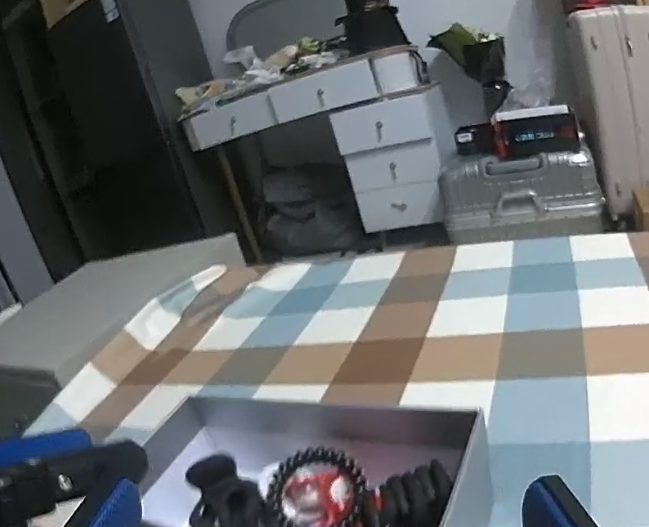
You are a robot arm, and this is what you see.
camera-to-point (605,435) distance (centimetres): 24.4
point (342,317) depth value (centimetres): 48.6
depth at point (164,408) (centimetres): 42.0
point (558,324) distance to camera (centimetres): 36.2
